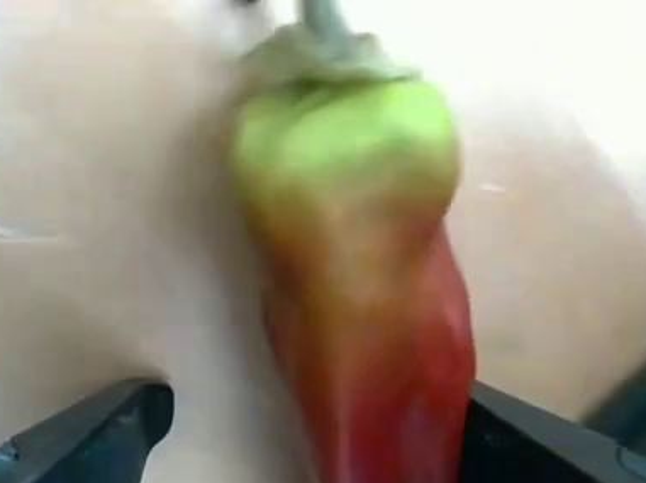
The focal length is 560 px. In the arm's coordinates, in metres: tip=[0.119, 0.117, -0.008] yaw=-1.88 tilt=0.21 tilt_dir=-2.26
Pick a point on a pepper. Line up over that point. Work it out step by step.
Pepper: pixel (367, 305)
Spot straight below the gripper: (304, 401)
Error right in the image ≈ 0.004 m
Error up in the image ≈ 0.029 m
Image right, in the arm's axes = (cos(yaw), sin(yaw)) = (cos(-1.88), sin(-1.88)) = (-0.304, -0.953)
Image up, in the arm's axes = (-sin(yaw), cos(yaw)) = (0.953, -0.304)
Move = error right × image right + error up × image up = 0.004 × (-0.304, -0.953) + 0.029 × (0.953, -0.304) = (0.026, -0.013) m
New position = tip + move = (0.119, 0.117) + (0.026, -0.013) = (0.145, 0.104) m
Length of the move = √(0.026² + (-0.013)²) = 0.029 m
Lined up to begin with (within 0.02 m)? 0.029 ≥ 0.02, so no
